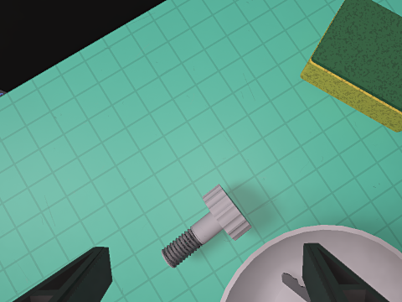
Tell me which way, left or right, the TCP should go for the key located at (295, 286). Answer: My answer: right.
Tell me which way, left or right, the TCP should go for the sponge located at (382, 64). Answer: My answer: right.
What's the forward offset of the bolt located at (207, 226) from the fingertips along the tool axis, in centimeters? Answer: 8.3 cm along the approach axis.
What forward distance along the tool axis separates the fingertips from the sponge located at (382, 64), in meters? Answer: 0.107 m more.
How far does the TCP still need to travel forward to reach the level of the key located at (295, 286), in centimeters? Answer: Something like 8.6 cm.
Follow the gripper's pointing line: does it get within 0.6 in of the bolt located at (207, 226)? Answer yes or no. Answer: no
